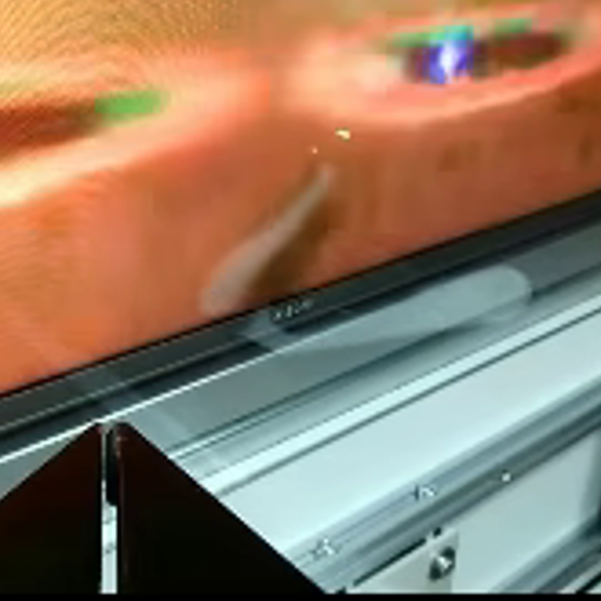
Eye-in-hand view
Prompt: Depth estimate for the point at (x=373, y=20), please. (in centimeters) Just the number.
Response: 26.8

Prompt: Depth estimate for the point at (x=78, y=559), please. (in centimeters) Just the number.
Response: 11.8

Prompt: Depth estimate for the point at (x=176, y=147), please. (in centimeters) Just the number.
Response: 24.4

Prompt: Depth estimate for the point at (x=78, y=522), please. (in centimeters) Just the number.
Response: 11.7

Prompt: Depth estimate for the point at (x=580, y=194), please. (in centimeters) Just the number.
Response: 36.5

